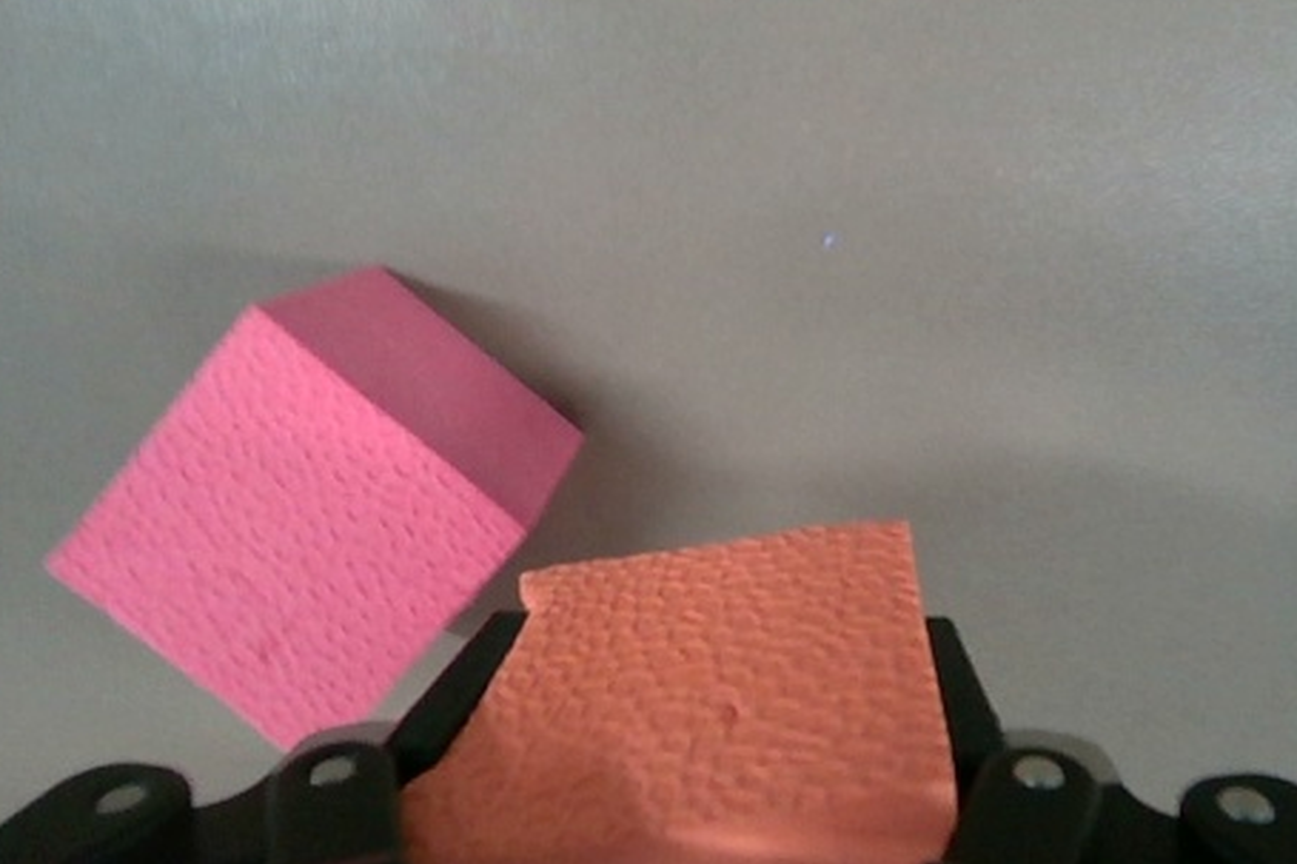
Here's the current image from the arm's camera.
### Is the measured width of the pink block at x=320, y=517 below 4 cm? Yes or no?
no

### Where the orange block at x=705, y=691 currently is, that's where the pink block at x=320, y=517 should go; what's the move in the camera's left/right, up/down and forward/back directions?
right: 7.1 cm, down: 0.5 cm and back: 6.7 cm

